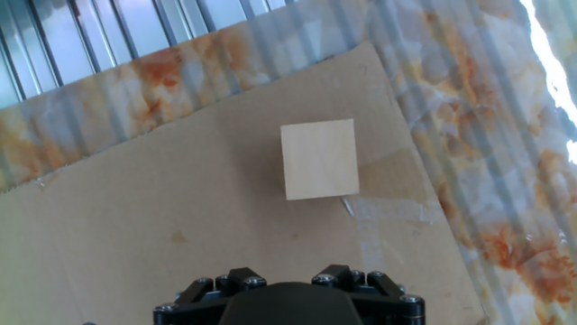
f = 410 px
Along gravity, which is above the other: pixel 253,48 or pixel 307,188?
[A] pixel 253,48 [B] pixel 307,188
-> [B]
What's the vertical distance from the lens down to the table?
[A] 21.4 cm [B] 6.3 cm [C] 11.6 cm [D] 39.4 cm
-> [D]
